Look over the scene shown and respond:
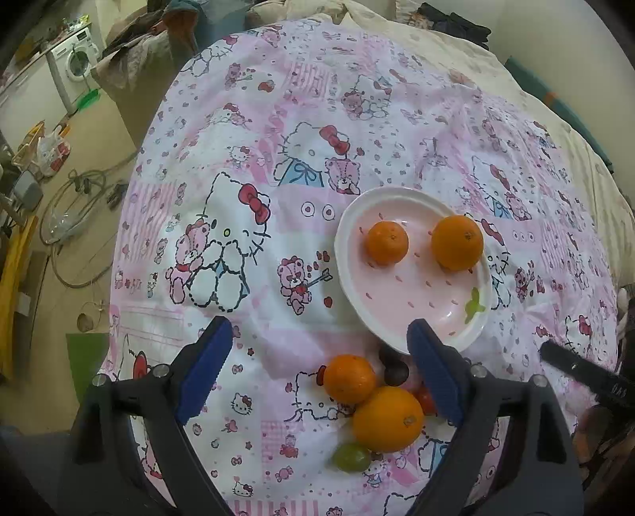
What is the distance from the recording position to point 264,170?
26.5cm

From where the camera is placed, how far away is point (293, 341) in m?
0.200

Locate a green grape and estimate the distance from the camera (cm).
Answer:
(351, 457), 14.9 cm

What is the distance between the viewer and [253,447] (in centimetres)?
14.7

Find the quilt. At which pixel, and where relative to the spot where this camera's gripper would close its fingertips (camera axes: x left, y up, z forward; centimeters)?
(318, 118), offset (0.1, 24.4, 20.6)

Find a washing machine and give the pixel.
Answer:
[77, 65]

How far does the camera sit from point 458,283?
0.262 metres

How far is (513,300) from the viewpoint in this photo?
253 millimetres

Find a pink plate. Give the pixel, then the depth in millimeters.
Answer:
[413, 302], 243 millimeters

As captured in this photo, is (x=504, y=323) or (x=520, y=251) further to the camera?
(x=520, y=251)

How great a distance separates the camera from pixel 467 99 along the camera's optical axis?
1.370 feet

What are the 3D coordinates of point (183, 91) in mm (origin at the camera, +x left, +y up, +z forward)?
(197, 237, 256)

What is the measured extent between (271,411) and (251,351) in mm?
54

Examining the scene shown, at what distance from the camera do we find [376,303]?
23.0cm

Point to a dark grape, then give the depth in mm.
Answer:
(396, 373), 199 mm

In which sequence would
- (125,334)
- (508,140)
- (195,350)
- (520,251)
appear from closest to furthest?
(195,350) < (125,334) < (520,251) < (508,140)

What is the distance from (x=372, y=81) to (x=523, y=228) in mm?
388

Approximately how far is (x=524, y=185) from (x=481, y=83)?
66.9 centimetres

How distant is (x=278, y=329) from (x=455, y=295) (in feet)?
0.667

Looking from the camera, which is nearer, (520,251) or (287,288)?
(287,288)

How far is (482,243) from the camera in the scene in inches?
9.25

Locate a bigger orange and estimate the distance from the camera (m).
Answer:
(457, 242), 0.233 m

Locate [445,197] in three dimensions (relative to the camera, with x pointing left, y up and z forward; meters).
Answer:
(-0.180, 0.083, 0.310)
